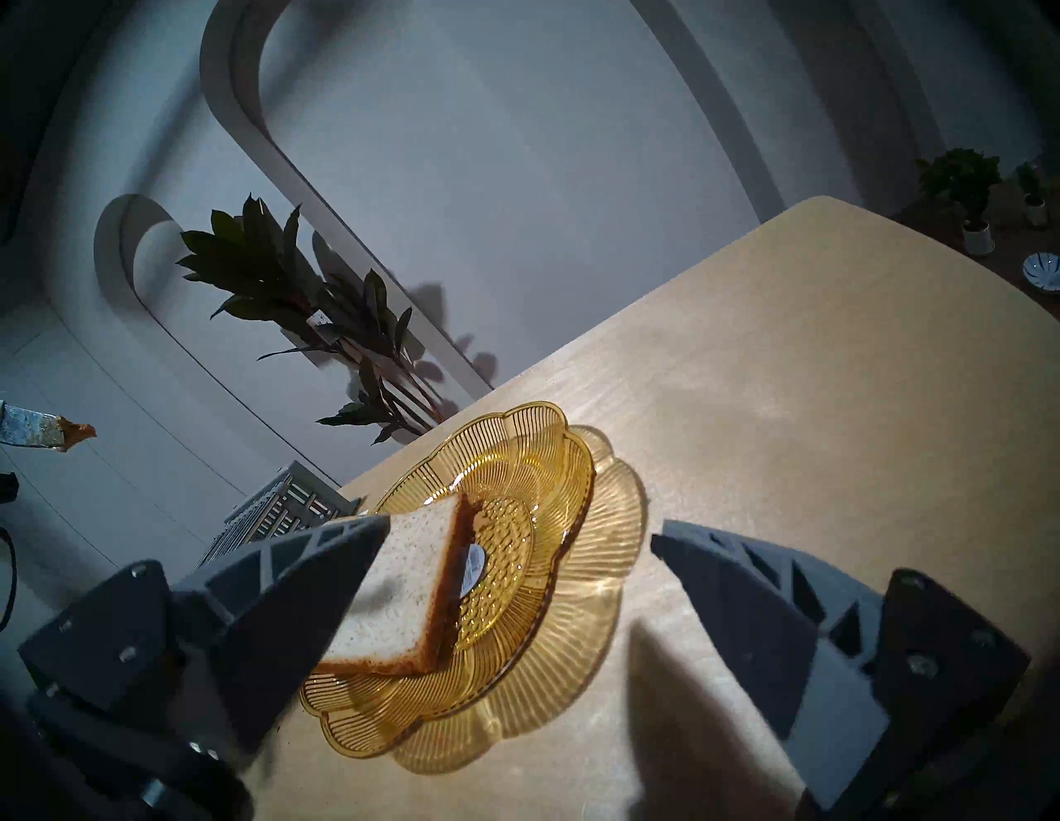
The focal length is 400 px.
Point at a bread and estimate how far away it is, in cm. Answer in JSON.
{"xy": [391, 631], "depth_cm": 21.0}
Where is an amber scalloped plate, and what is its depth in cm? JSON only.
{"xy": [520, 463], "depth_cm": 27.4}
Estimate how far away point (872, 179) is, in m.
1.236
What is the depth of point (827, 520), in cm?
13.1
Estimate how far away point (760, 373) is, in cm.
20.2
